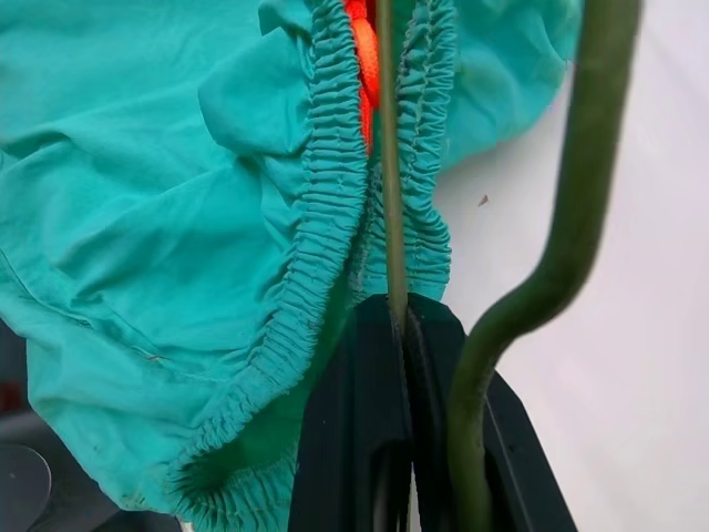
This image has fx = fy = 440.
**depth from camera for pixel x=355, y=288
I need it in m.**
0.101 meters

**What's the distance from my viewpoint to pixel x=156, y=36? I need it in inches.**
6.6 inches

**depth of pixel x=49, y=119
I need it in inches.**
6.2 inches

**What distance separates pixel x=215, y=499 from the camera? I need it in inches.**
3.9 inches

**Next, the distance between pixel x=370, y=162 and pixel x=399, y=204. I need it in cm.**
1.4 centimeters

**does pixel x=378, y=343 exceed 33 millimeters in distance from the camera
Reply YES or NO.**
YES

